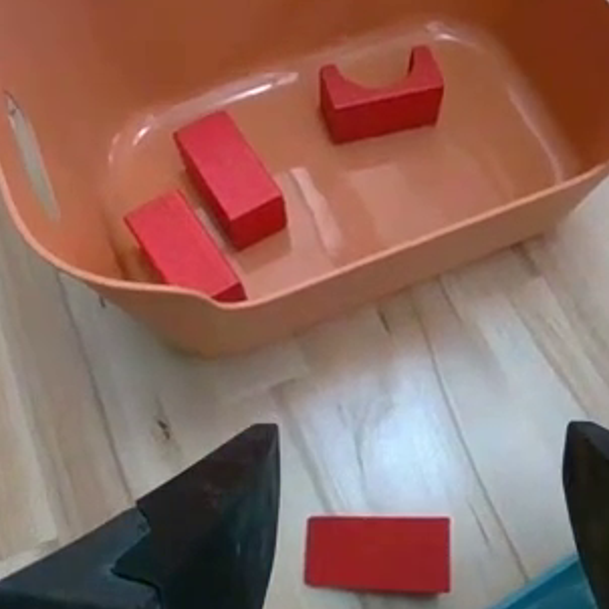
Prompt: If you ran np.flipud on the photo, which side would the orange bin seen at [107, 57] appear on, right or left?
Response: left

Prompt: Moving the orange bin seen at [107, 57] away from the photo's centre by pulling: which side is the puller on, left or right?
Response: left

